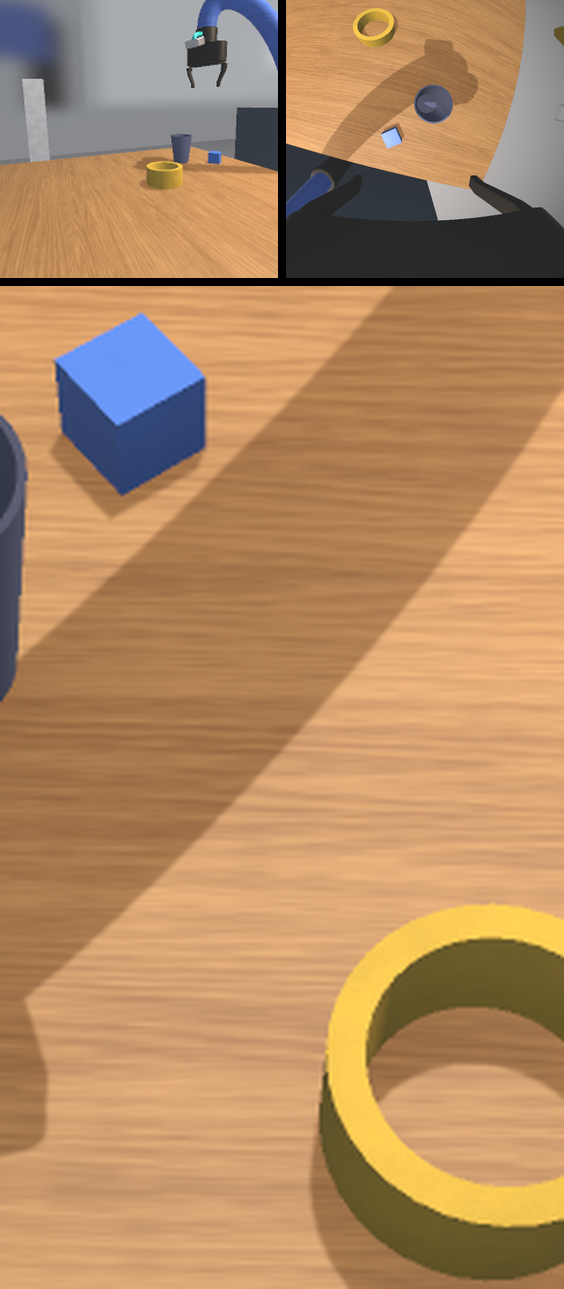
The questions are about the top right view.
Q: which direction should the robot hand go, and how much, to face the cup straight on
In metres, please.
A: 0.058 m to the right and 0.077 m up
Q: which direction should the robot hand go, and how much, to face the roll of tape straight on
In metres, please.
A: 0.103 m to the left and 0.316 m up
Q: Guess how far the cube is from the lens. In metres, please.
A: roughly 0.362 m
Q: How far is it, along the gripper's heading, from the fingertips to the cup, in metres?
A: roughly 0.267 m
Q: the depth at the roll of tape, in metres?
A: roughly 0.270 m
